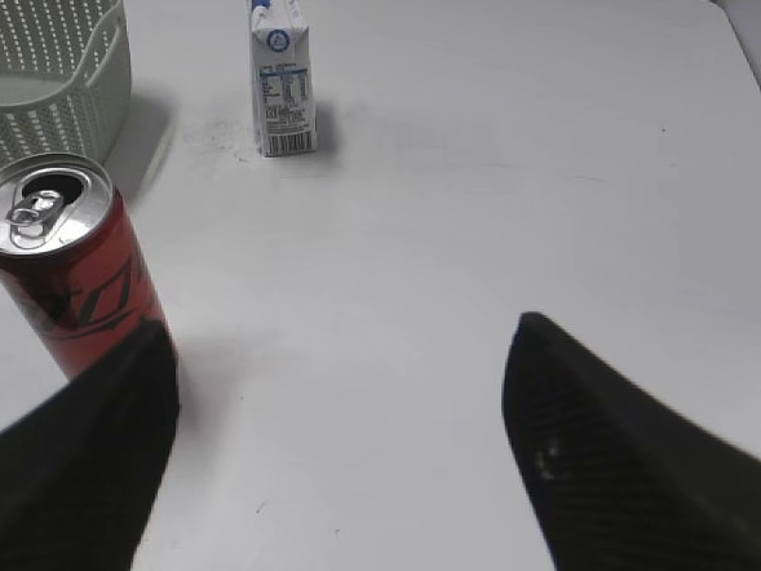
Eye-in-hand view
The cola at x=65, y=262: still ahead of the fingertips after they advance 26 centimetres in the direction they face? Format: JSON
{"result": false}
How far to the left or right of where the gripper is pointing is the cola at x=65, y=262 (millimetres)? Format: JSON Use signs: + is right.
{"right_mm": -112}
